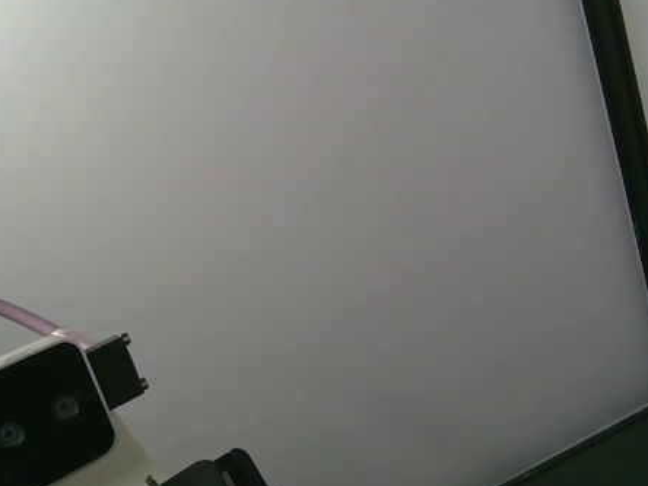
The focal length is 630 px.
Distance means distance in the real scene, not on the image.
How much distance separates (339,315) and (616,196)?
0.403 metres

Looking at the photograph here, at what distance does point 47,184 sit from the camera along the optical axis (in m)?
0.623

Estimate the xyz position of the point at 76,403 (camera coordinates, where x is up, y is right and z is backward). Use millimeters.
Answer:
(-50, -77, -191)

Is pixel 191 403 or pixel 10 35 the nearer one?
pixel 10 35

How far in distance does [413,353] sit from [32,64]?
1.757 feet

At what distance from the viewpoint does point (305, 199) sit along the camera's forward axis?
2.338ft

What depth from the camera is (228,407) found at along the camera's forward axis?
0.716 m

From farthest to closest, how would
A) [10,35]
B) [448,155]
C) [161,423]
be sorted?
[448,155] > [161,423] > [10,35]

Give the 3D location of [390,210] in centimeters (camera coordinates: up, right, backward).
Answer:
(3.7, 7.6, -74.7)

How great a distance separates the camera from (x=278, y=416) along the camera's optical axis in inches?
28.99

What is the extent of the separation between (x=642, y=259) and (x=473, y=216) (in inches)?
10.35

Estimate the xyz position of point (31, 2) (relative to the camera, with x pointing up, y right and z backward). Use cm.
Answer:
(23.7, -28.7, -59.7)

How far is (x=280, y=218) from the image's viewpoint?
70.6 centimetres

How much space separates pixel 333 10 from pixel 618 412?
657mm

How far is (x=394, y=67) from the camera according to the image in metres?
0.727

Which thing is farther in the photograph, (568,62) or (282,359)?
(568,62)

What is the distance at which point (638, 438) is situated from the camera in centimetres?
79.3

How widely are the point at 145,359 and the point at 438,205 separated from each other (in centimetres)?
38.4

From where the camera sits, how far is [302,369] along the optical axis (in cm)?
73.9

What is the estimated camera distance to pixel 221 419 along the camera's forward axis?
71.5cm

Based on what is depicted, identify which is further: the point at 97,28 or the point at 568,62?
the point at 568,62

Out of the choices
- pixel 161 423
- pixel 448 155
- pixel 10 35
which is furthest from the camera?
pixel 448 155

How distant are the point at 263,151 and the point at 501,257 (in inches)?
12.99
